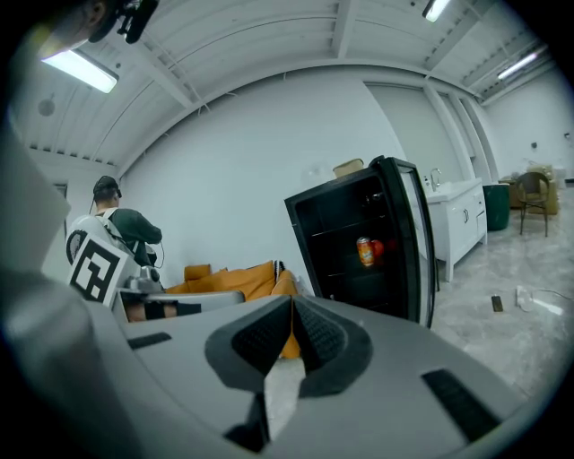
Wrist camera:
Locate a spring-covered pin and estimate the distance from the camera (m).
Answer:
I can't tell, because I don't see any spring-covered pin.
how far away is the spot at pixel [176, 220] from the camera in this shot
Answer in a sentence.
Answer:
The depth of the spot at pixel [176, 220] is 1.32 m.
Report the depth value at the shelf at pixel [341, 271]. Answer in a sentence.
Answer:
Seen from the camera, the shelf at pixel [341, 271] lies at a depth of 0.75 m.
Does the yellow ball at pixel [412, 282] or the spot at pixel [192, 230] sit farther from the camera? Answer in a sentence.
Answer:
I don't see a yellow ball.
